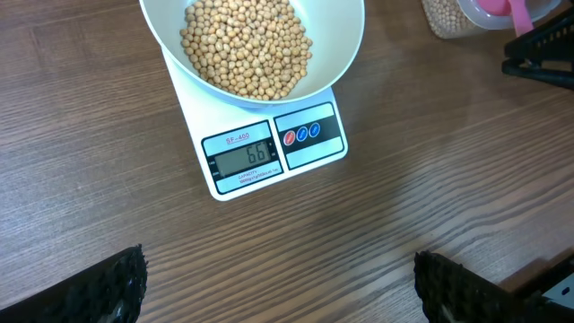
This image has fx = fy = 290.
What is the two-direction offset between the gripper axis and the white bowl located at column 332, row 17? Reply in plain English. Move 1.6 inches right and 2.9 inches up.
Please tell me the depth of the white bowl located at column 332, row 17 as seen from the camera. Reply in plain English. Approximately 10.5 inches.
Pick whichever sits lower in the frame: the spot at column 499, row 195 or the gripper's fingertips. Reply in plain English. The gripper's fingertips are lower in the frame.
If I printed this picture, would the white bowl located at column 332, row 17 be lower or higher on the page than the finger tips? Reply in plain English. In the picture, the white bowl located at column 332, row 17 appears higher than the finger tips.
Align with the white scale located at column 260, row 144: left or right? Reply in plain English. Confirmed: left.
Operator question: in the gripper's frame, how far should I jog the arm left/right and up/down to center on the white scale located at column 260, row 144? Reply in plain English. It's 1.1 inches left and 1.5 inches down in the gripper's frame.
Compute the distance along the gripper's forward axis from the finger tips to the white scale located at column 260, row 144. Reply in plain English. Roughly 7.6 inches ahead of the tips.
